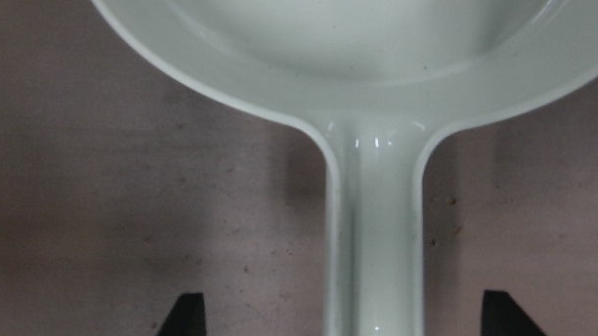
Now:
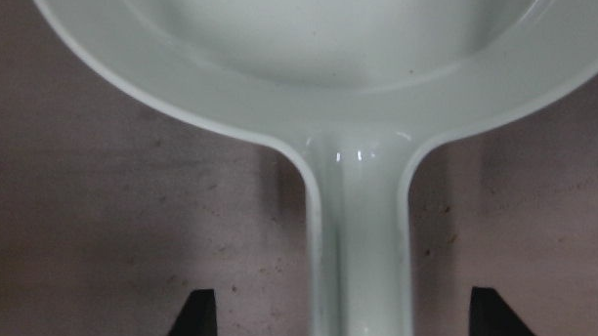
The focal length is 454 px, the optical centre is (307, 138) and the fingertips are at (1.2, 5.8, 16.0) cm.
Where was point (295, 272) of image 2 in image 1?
[305, 255]
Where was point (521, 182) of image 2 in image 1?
[525, 178]
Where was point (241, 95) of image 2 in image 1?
[264, 82]
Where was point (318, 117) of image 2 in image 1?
[337, 105]
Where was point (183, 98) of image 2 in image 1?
[213, 80]
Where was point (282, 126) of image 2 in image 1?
[305, 110]
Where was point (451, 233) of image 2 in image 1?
[457, 225]
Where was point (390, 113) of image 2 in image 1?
[405, 104]
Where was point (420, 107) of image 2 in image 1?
[434, 100]
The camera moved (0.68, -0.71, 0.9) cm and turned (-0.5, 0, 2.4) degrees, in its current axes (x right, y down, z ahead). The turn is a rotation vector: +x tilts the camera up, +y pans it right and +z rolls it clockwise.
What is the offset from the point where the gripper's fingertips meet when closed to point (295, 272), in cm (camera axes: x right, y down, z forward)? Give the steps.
Same point in image 1: (305, 255)
Lens distortion: small
With the camera's turn undone = (305, 255) rotated by (0.5, 0, -2.4) degrees = (310, 251)
Parallax in y = 251 − 272 = -21 px
Pixels from centre = 251 − 138 = 113 px
Depth = (focal length × move down − pixels from centre × move ahead) / parallax = (454 × (-0.71) − 113 × 0.9) / (-21) = (-322.34 − 101.7) / (-21) = -424.04 / (-21) = 20.2 cm
Right of the camera = (x − centre x) × depth / focal length = (295 − 307) × 20.2 / 454 = -0.5 cm
Down from the camera = (y − centre y) × depth / focal length = (272 − 138) × 20.2 / 454 = 6.0 cm
Offset = (right, down, depth) − fingertips = (-0.5, 6.0, 20.2) − (1.2, 5.8, 16.0) = (-1.7, 0.2, 4.2) cm
Between the fingers? no
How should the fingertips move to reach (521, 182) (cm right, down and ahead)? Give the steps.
Same point in image 1: (525, 178)
Lens distortion: small
With the camera's turn undone = (525, 178) rotated by (0.5, 0, -2.4) degrees = (526, 165)
Parallax in y = 165 − 182 = -17 px
Pixels from centre = 165 − 138 = 27 px
Depth = (focal length × move down − pixels from centre × move ahead) / parallax = (454 × (-0.71) − 27 × 0.9) / (-17) = (-322.34 − 24.3) / (-17) = -346.64 / (-17) = 20.4 cm
Right of the camera = (x − centre x) × depth / focal length = (521 − 307) × 20.4 / 454 = 9.6 cm
Down from the camera = (y − centre y) × depth / focal length = (182 − 138) × 20.4 / 454 = 2.0 cm
Offset = (right, down, depth) − fingertips = (9.6, 2.0, 20.4) − (1.2, 5.8, 16.0) = (8.4, -3.8, 4.4) cm
Between the fingers? no
